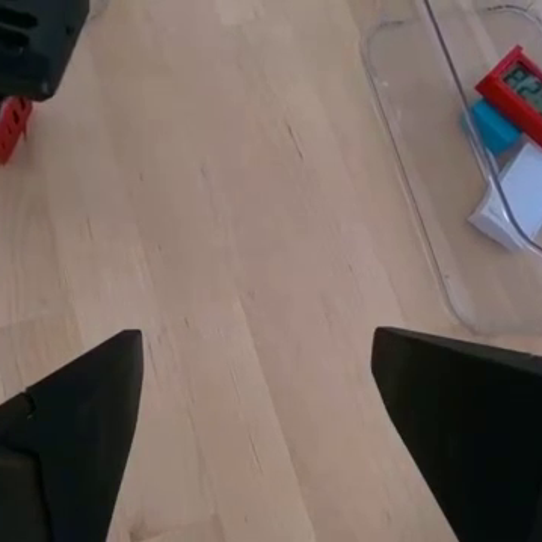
Sorting the image centre and the red clock by x ascending, which comes first, the object or the centre?
1: the object
2: the centre
2: the centre
Scanning this image right to left, as in Arabic, would you reach the blue block near (500, 135) after or before the centre?
1: before
2: after
1: before
Would tapping the blue block near (500, 135) from the left move it closer to the middle of the image?
1: yes
2: no
2: no
